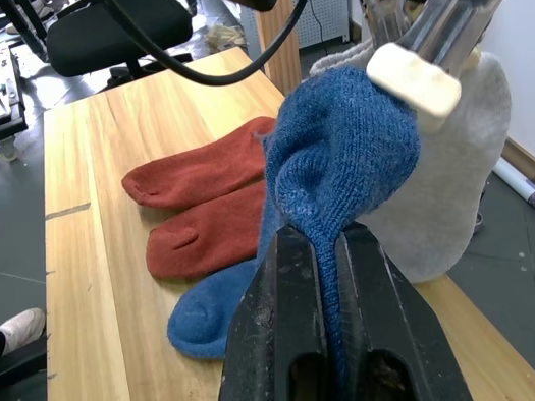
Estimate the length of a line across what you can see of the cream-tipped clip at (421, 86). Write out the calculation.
Real size ≈ 2.5 cm
Edges: (379, 47), (449, 112)
Size in the image = √((449 - 379)² + (112 - 47)²) = 96 px
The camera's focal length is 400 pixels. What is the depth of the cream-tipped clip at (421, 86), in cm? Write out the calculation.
Distance = focal length · real size / size in the image = 400 · 2.5 / 96 = 10.4 cm
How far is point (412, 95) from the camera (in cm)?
10.0
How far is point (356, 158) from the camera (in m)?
0.089
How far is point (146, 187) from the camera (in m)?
0.379
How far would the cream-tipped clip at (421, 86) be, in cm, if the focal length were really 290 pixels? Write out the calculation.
Distance = focal length · real size / size in the image = 290 · 2.5 / 96 = 7.6 cm
